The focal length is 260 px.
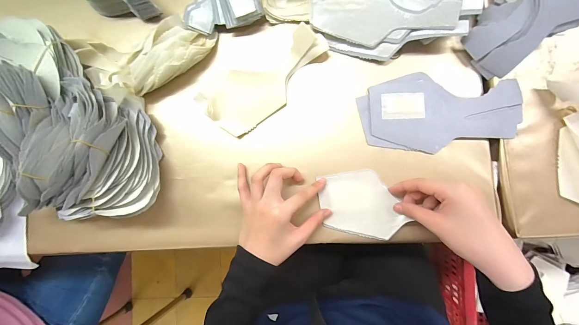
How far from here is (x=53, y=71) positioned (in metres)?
0.350

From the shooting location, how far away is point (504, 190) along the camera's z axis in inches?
13.30

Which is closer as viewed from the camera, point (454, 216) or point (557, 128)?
point (454, 216)

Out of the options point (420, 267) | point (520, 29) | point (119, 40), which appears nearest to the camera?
point (520, 29)

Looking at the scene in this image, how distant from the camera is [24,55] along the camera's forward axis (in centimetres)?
35.9

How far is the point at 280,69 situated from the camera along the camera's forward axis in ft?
1.197

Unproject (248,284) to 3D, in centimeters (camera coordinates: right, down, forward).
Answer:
(-5.0, 15.1, 32.2)

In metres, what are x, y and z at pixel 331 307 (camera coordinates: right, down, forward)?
(0.060, 0.208, 0.374)

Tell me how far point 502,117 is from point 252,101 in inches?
12.88

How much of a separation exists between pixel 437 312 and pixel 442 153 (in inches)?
10.06

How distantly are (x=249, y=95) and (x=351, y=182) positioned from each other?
184mm

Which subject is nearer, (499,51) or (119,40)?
(499,51)

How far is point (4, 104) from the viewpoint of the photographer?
0.331 metres

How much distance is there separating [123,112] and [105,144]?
6.1 centimetres

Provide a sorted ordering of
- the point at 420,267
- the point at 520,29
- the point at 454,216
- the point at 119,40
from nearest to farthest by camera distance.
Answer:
the point at 454,216
the point at 520,29
the point at 119,40
the point at 420,267

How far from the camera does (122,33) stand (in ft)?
1.294

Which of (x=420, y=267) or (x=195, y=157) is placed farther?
(x=420, y=267)

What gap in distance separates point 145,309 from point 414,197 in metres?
1.195

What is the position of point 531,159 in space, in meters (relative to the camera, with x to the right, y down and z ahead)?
(0.312, -0.004, 0.338)

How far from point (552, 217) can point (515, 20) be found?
24.9 centimetres

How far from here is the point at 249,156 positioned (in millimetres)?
379

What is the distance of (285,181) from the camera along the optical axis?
0.369 metres

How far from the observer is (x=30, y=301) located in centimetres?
50.4
